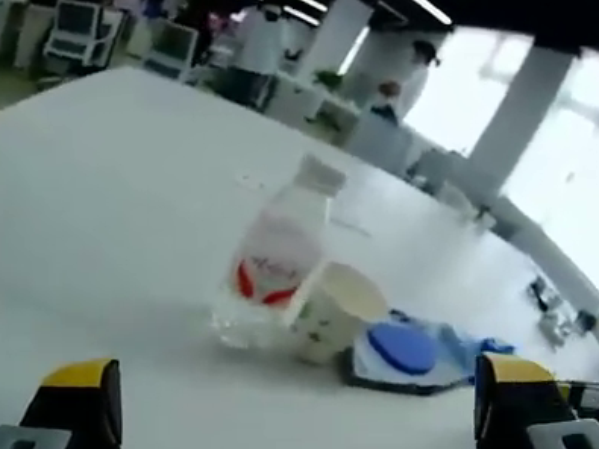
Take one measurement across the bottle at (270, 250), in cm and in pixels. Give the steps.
Actual span ≈ 5.4 cm
Edge pixels: (244, 235), (310, 273)
Span in the image = √((310 − 244)² + (273 − 235)²) = 76 px
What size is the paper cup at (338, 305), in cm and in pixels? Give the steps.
Actual span ≈ 8.8 cm
Edge pixels: (296, 339), (370, 280)
Span in the image = √((370 − 296)² + (339 − 280)²) = 95 px
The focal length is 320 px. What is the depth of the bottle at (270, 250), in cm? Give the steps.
Depth = focal length × actual span / span in the image = 320 × 5.4 / 76 = 22.7 cm
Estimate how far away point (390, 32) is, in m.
4.82
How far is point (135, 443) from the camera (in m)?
0.16
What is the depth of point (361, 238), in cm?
58.7
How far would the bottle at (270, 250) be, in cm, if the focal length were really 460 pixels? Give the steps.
Depth = focal length × actual span / span in the image = 460 × 5.4 / 76 = 32.7 cm
